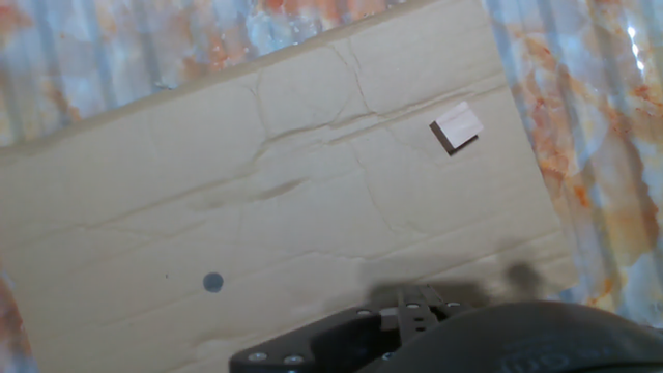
How long would a straight line from the spot at x=299, y=229 to the block at pixel x=457, y=126 be? Use a full sentence. Don't guess: give N/A if it isn't shown. Answer: The real-world distance between the spot at x=299, y=229 and the block at pixel x=457, y=126 is approximately 6.5 inches.
